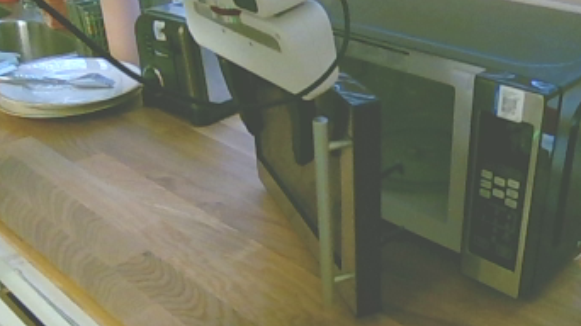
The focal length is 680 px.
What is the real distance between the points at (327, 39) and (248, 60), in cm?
9.6
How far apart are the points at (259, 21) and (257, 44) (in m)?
0.045
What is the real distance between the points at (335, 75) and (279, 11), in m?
0.076
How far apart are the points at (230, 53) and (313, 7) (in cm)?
12.6
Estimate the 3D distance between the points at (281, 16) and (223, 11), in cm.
7.1
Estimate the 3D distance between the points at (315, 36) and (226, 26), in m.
0.113
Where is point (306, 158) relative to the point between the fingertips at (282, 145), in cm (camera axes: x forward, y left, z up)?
-3.5, -2.8, -1.6
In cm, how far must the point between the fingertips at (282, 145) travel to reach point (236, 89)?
7.3
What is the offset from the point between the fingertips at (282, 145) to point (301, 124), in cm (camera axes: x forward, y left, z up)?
-6.9, -2.7, 1.3
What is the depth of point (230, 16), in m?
0.582
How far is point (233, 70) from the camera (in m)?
0.674
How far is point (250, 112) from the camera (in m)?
0.710
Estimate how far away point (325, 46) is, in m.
0.561
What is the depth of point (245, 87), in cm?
69.2
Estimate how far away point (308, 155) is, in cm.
66.9
